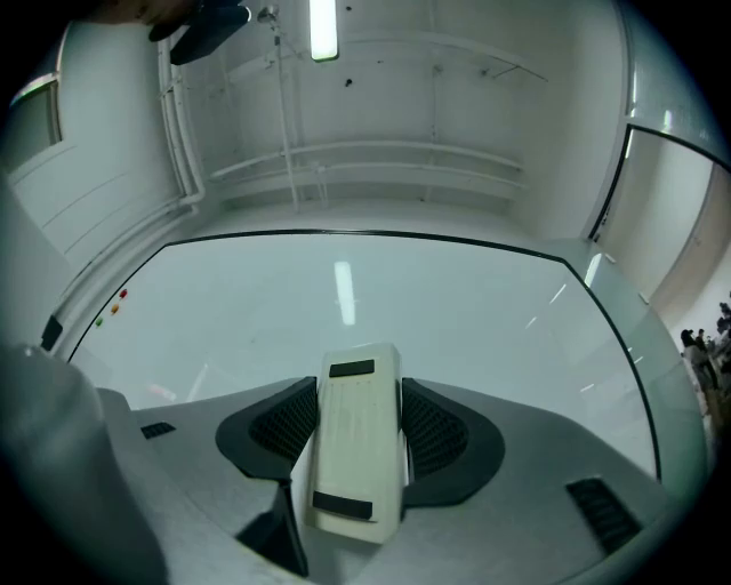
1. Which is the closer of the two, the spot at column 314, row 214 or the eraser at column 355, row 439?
The eraser at column 355, row 439 is closer to the camera.
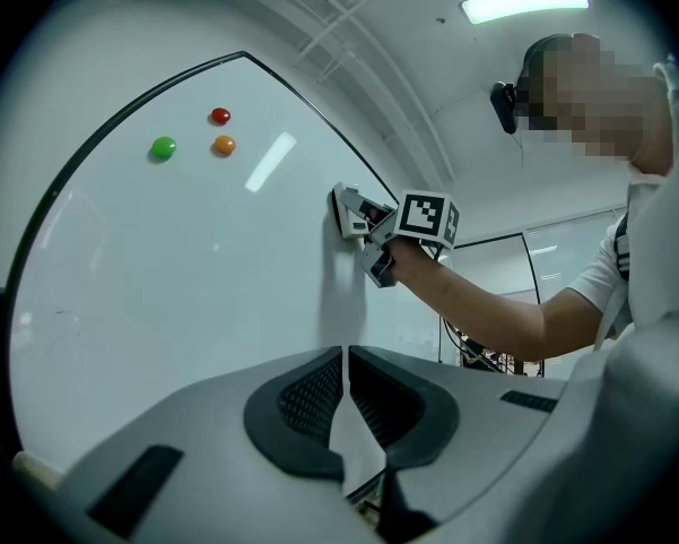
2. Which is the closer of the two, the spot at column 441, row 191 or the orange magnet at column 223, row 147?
The orange magnet at column 223, row 147 is closer to the camera.
